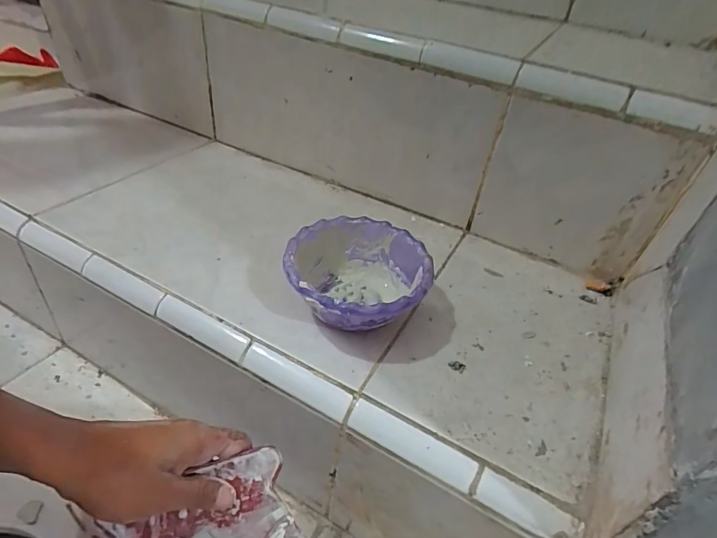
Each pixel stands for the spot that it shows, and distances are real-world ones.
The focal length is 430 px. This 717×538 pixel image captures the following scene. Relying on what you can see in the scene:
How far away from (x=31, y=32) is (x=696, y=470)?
230.7 centimetres

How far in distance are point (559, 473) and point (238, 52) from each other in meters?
0.570

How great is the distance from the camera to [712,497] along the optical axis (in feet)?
0.637

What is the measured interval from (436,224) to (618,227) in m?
0.196

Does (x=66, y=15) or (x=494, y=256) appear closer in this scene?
(x=494, y=256)

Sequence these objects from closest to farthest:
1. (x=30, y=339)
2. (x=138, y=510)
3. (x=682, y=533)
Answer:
1. (x=682, y=533)
2. (x=138, y=510)
3. (x=30, y=339)

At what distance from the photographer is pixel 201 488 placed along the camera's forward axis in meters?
0.316

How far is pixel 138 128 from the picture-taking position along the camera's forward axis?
66.9cm

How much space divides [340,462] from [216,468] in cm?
10.0

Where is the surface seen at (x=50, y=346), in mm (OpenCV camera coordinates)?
(-399, 100, 552)

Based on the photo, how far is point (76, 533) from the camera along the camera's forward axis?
1.313 ft

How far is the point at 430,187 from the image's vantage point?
1.709ft

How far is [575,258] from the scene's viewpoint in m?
0.480

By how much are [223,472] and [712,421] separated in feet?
1.048

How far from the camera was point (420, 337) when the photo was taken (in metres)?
0.387

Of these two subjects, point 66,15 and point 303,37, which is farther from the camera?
point 66,15

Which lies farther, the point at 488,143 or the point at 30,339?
the point at 30,339

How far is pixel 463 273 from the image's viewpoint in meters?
0.459

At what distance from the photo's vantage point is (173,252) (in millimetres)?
439

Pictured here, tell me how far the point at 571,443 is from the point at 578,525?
58 mm

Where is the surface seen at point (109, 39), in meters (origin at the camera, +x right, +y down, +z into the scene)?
(-0.383, -0.353, 0.656)

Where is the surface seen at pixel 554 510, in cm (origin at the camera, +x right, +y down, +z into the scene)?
(13.0, 16.0, 28.3)

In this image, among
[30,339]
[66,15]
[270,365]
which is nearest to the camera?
[270,365]
